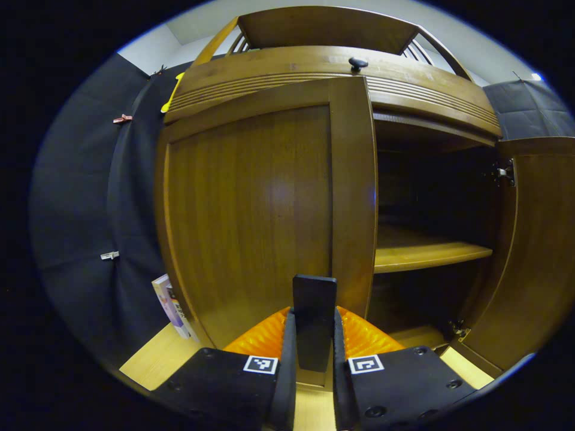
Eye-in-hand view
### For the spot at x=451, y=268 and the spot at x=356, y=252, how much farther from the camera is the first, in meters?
~0.15 m.

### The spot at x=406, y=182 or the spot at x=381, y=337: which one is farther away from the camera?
The spot at x=406, y=182.

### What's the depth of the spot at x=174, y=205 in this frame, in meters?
~0.22 m.

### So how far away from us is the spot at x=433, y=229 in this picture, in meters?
~0.40 m.

